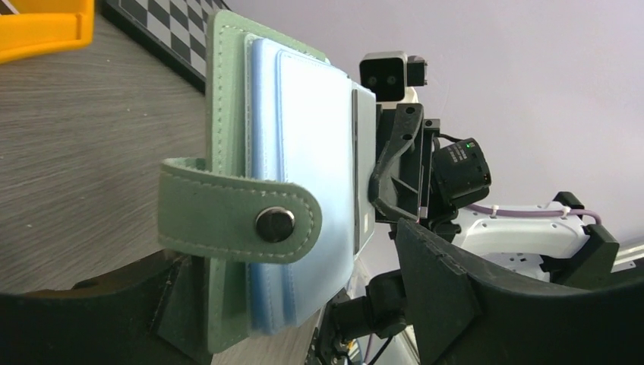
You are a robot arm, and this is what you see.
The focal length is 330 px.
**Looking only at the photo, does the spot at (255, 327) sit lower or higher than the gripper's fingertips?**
Lower

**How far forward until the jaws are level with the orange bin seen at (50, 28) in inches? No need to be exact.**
~7 inches

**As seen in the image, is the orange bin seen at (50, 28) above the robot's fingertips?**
Yes

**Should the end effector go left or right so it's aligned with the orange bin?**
Left

